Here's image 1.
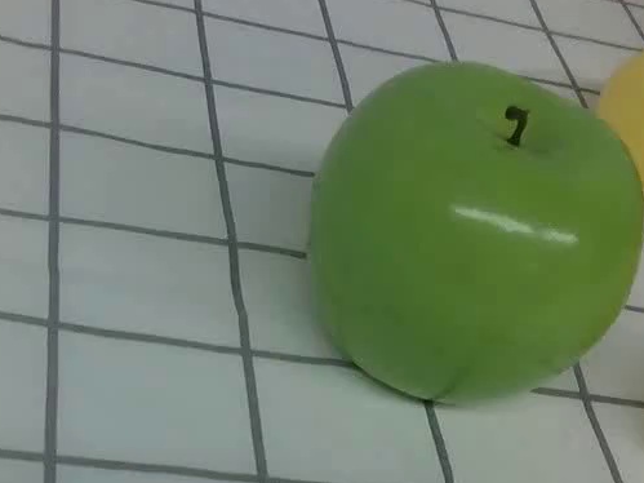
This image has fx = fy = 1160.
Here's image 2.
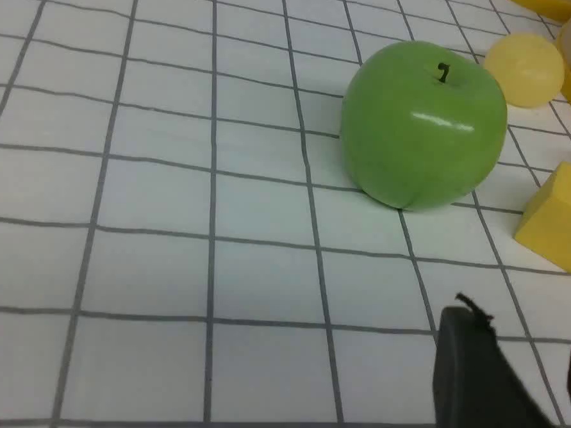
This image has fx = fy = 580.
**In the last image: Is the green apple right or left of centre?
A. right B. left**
A

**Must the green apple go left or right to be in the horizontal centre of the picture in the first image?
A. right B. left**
B

